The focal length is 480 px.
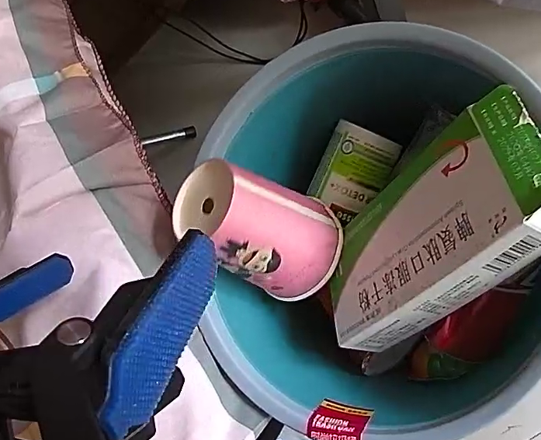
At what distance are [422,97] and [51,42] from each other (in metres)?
0.28

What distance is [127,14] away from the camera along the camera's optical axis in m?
0.71

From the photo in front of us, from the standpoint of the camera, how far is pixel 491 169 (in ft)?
0.66

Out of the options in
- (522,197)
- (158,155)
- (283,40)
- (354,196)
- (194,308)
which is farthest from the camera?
(158,155)

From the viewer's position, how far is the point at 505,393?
198 mm

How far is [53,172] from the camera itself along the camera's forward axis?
26.9 centimetres

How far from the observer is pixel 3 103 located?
29.1 cm

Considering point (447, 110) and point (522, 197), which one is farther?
point (447, 110)

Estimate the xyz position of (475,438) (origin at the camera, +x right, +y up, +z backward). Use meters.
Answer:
(0.264, -0.328, -0.588)

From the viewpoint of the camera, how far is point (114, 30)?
28.49 inches

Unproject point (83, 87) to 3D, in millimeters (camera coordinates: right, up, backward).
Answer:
(-136, 84, -311)

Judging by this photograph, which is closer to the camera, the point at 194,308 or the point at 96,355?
the point at 96,355

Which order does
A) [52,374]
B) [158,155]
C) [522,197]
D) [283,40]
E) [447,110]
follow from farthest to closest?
1. [158,155]
2. [283,40]
3. [447,110]
4. [522,197]
5. [52,374]

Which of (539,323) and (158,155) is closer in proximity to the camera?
(539,323)

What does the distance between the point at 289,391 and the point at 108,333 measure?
0.683ft

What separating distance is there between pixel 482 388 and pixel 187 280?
0.626ft

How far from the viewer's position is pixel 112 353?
8.0 centimetres

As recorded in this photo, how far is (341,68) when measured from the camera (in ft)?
0.90

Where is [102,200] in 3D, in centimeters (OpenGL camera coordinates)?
(-10.5, 0.7, -28.5)

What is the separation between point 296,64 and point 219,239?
110mm

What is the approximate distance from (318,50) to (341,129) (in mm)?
74

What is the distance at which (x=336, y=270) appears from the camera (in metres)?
0.30

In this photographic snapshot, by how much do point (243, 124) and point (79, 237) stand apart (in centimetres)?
12.4
